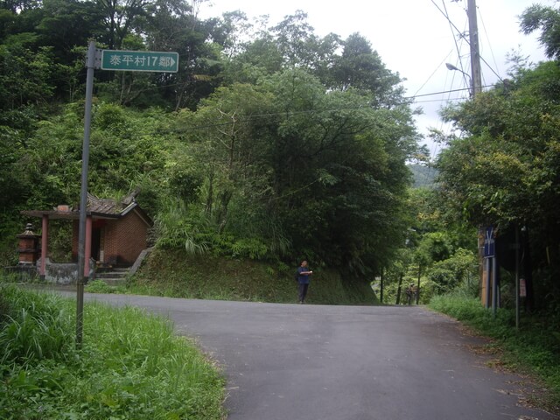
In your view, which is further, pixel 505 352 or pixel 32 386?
pixel 505 352

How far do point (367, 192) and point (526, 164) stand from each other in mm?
16188

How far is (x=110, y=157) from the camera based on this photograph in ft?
98.9

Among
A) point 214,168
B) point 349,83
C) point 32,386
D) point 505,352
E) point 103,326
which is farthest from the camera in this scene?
point 349,83

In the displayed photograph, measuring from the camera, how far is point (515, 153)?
9930mm

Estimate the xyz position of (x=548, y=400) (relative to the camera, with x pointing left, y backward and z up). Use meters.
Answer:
(-3.50, -6.98, -2.49)

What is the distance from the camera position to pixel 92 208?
76.7ft

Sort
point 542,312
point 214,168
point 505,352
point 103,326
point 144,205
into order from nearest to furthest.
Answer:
point 103,326, point 505,352, point 542,312, point 214,168, point 144,205

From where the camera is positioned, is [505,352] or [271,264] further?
[271,264]

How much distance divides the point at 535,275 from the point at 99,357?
10.8 metres

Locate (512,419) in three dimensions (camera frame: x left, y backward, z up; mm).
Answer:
(-2674, -6152, -2412)

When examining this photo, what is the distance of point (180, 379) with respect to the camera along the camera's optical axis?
6461mm

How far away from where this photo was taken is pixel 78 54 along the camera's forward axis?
39750 mm

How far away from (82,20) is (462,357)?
38.7 m

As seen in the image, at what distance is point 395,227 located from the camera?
27000 mm

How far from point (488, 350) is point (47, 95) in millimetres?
35285

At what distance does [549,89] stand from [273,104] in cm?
1212

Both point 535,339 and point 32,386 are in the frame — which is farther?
point 535,339

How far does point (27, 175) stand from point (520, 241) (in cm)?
2374

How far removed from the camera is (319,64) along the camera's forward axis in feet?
112

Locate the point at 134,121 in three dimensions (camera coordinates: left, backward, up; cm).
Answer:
(911, -3341, 555)

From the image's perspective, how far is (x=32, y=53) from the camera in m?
34.8

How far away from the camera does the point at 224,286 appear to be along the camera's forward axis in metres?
22.2
